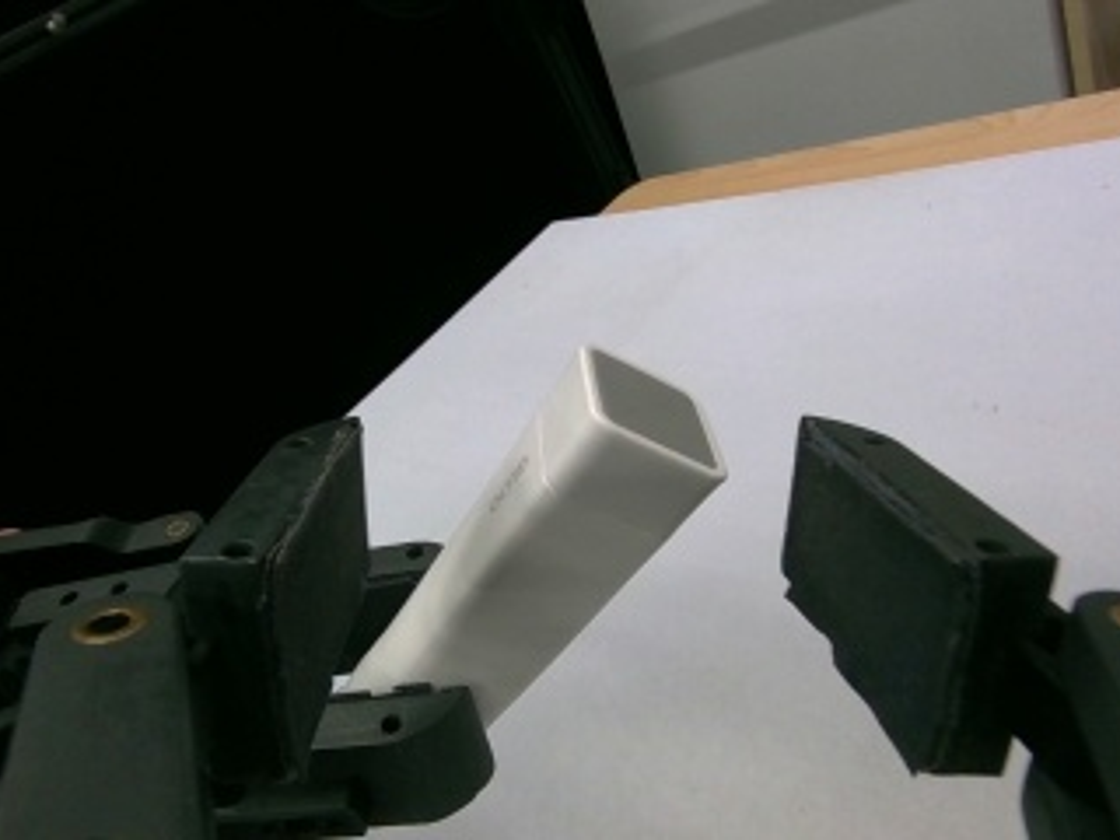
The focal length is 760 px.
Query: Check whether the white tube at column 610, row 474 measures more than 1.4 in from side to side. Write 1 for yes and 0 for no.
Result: 0
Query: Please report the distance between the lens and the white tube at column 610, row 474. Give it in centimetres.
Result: Estimated at 8.8 cm.
